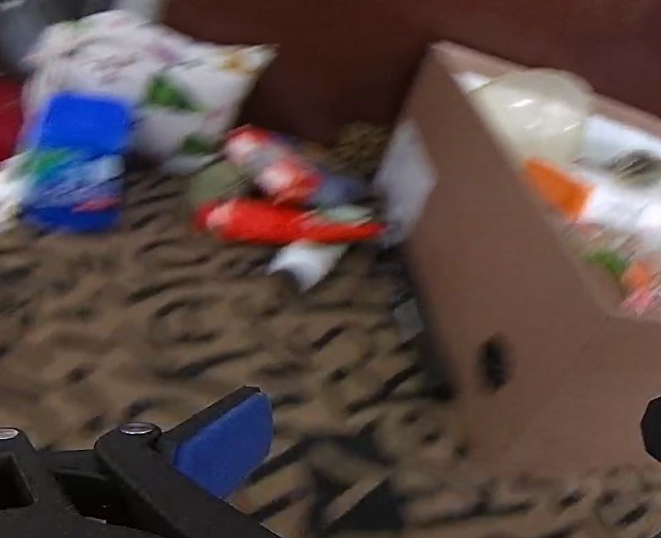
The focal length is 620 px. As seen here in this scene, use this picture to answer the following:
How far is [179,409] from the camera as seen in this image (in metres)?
0.258

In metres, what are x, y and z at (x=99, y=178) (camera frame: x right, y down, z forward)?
(-0.123, -0.045, 0.309)

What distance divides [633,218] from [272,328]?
20.1 cm

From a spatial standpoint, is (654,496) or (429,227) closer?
(654,496)

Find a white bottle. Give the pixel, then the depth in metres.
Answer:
(305, 260), 0.338 metres

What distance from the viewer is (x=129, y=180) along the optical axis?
1.219ft

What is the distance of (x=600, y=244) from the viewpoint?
0.263m

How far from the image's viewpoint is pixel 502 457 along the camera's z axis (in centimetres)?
26.5

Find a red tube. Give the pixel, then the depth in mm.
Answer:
(288,223), 358 mm

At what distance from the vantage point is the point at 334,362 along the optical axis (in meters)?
0.310

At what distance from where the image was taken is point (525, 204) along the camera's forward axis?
0.270 metres

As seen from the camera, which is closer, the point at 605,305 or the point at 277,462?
the point at 605,305

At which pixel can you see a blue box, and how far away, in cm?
(72, 169), 30.2 cm

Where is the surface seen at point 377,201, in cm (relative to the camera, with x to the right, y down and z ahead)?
(3.4, -4.8, 44.7)

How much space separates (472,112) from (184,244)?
0.176 meters

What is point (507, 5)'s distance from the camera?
400 millimetres

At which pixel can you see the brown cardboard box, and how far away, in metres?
(529, 343), 0.254 metres

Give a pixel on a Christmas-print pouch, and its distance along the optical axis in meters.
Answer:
(155, 86), 0.341 meters

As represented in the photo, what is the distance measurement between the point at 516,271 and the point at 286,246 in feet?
0.480

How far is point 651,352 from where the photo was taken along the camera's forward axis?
22.8 cm

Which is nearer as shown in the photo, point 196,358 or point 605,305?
point 605,305

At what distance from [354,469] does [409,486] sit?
2.6 cm
